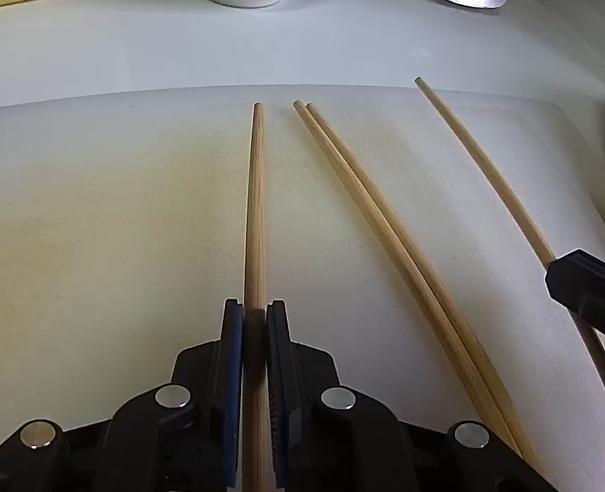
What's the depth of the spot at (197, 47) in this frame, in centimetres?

24.4 centimetres

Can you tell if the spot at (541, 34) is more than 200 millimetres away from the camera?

Yes

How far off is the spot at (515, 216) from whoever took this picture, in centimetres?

19.7 centimetres

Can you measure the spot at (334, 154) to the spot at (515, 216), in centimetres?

9.6 centimetres

